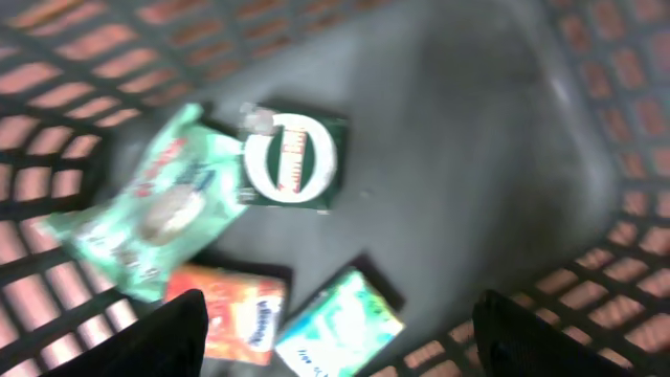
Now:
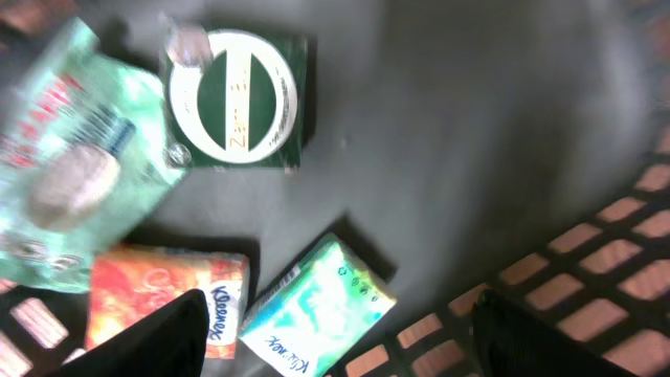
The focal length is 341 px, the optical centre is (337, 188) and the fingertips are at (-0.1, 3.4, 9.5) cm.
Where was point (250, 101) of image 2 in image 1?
[302, 159]
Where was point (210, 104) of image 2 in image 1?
[271, 160]
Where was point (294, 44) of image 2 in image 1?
[335, 123]
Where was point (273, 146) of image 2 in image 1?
[316, 192]
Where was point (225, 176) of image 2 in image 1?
[273, 214]
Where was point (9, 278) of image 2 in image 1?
[110, 281]
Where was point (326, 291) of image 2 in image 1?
[346, 310]
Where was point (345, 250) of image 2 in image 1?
[364, 279]
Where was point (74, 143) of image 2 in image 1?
[174, 184]
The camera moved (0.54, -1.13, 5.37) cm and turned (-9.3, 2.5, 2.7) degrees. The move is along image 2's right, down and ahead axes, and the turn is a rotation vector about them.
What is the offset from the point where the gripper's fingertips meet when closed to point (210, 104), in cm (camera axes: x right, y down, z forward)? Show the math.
Same point in image 1: (271, 160)
Lens distortion: small
Without the rotation = (271, 160) rotated by (9.3, -2.5, -2.7) degrees = (251, 106)
Parallax in x = 251 - 210 = 41 px
Pixels from centre = 251 - 337 = -86 px
Depth = (focal length · move right - pixels from centre · move ahead) / parallax = (341 · 0.54 - (-86) · 5.37) / 41 = (184.14 - (-461.82)) / 41 = 645.96 / 41 = 15.8 cm
Right of the camera = (x - centre x) · depth / focal length = (210 - 337) · 15.8 / 341 = -5.9 cm
Down from the camera = (y - centre y) · depth / focal length = (104 - 188) · 15.8 / 341 = -3.9 cm
Offset = (right, down, depth) - fingertips = (-5.9, -3.9, 15.8) - (-0.1, 3.4, 9.5) = (-5.8, -7.3, 6.3) cm
Between the fingers? no
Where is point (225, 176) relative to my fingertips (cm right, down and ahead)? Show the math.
Same point in image 1: (273, 214)
Lens distortion: small
Without the rotation = (273, 214) rotated by (9.3, -2.5, -2.7) degrees = (257, 162)
Parallax in x = 257 - 225 = 32 px
Pixels from centre = 257 - 337 = -80 px
Depth = (focal length · move right - pixels from centre · move ahead) / parallax = (341 · 0.54 - (-80) · 5.37) / 32 = (184.14 - (-429.6)) / 32 = 613.74 / 32 = 19.2 cm
Right of the camera = (x - centre x) · depth / focal length = (225 - 337) · 19.2 / 341 = -6.3 cm
Down from the camera = (y - centre y) · depth / focal length = (176 - 188) · 19.2 / 341 = -0.7 cm
Offset = (right, down, depth) - fingertips = (-6.3, -0.7, 19.2) - (-0.1, 3.4, 9.5) = (-6.2, -4.1, 9.7) cm
Between the fingers? no
